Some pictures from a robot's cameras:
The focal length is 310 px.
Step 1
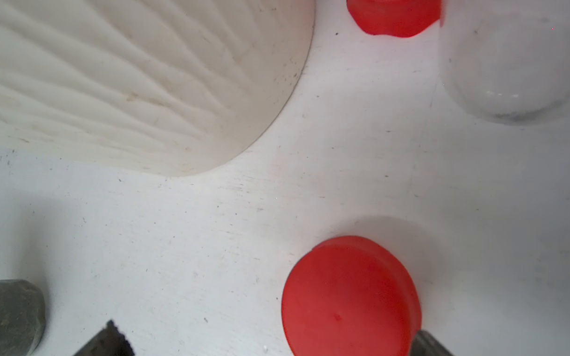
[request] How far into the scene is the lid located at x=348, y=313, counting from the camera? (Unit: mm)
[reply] 157 millimeters.
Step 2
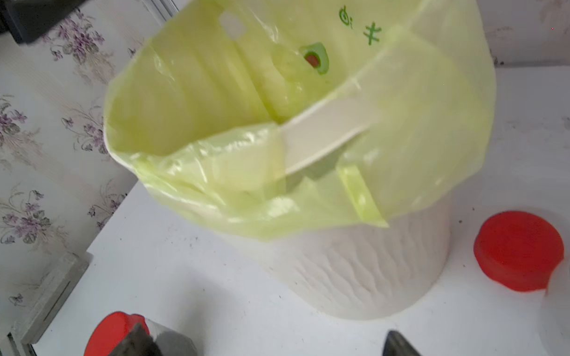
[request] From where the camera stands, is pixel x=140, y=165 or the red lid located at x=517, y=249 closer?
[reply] Pixel x=140, y=165.
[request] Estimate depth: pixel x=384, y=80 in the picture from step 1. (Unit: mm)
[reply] 202 millimeters.
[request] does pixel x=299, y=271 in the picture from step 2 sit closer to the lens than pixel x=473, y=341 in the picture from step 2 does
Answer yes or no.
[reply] Yes.
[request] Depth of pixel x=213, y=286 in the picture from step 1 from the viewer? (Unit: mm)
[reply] 223 millimeters.
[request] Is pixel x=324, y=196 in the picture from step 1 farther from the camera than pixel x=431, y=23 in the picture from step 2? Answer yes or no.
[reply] Yes.
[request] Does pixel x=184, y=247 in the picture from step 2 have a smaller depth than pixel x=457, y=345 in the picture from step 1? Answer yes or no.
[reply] No.
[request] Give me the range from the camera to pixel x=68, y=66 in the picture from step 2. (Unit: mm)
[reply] 642 millimeters.
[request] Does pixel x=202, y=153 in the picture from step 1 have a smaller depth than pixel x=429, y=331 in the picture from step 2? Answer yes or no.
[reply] Yes.
